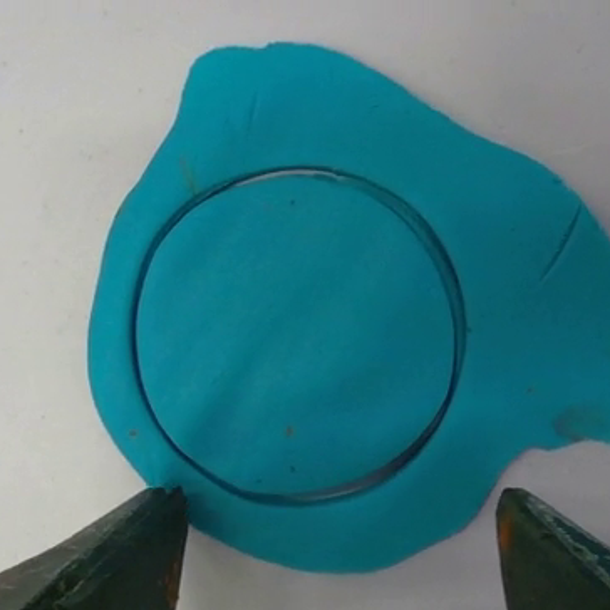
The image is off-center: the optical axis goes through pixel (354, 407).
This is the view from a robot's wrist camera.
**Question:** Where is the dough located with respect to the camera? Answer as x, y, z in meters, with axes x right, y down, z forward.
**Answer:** (0.038, -0.021, 0.143)

